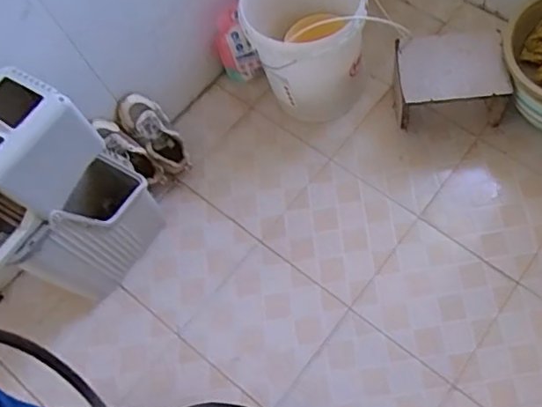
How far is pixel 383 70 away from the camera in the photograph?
5.515 feet

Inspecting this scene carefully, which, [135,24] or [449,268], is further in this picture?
[135,24]

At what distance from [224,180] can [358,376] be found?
25.14 inches

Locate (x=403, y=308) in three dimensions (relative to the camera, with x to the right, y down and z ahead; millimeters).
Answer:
(332, 263, 1360)

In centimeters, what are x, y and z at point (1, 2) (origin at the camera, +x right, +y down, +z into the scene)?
(-50.3, -38.5, 112.7)

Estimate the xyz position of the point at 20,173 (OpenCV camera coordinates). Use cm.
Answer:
(-44.0, -5.6, 107.9)

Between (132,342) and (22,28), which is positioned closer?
(22,28)

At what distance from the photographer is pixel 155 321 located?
146.1 centimetres

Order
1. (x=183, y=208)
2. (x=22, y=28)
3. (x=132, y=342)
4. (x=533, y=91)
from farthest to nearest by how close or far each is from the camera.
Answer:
(x=183, y=208) → (x=132, y=342) → (x=533, y=91) → (x=22, y=28)

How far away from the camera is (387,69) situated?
167.8 cm

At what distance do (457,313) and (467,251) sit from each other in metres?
0.167

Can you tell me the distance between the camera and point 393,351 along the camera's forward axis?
133.8 cm

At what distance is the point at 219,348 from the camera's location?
4.601ft

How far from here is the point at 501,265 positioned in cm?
137.0

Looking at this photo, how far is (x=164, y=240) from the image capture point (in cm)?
154.1

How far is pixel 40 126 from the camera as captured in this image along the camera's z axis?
1082 mm

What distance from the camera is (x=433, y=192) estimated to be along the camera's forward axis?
4.854ft

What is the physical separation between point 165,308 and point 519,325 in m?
0.884

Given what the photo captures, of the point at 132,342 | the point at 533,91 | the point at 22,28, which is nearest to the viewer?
the point at 22,28

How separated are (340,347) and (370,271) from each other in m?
0.200

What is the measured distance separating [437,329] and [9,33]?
112.5 cm

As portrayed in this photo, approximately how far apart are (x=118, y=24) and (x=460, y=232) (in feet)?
3.545

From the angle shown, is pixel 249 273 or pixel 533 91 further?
pixel 249 273
